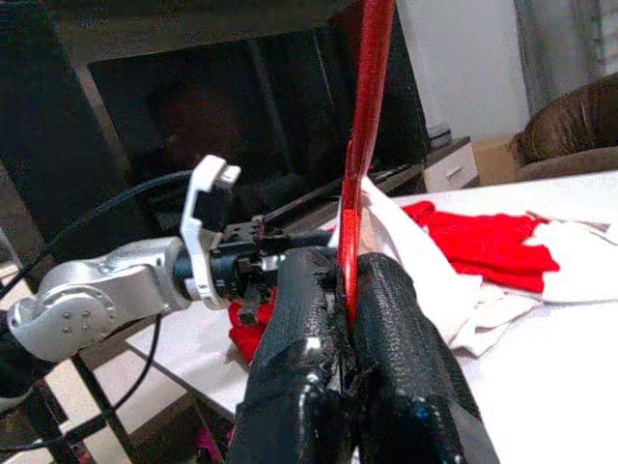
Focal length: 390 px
what's the real distance the spot at pixel column 599, row 398 to the spot at pixel column 123, row 260

About 14.1 inches apart.

How far is the spot at pixel column 569, row 369 to the spot at pixel column 550, row 356?

0.7 inches

i need the depth for the spot at pixel column 599, row 398

Maybe 10.5 inches.

distance the spot at pixel column 345, row 331 and the spot at pixel column 217, row 304

Estimated: 9.9 inches.

In this picture, how far from the camera is the spot at pixel column 123, row 260?

I'd estimate 11.9 inches.

I need to know if the spot at pixel column 217, row 304 is closer than 20 inches to the camera. Yes or no?

Yes

What distance separates the spot at pixel column 345, row 331 from the camera?

2.6 inches, roughly.

Please verify whether the lens is less than 20 inches from the spot at pixel column 462, row 345. Yes or no?

Yes

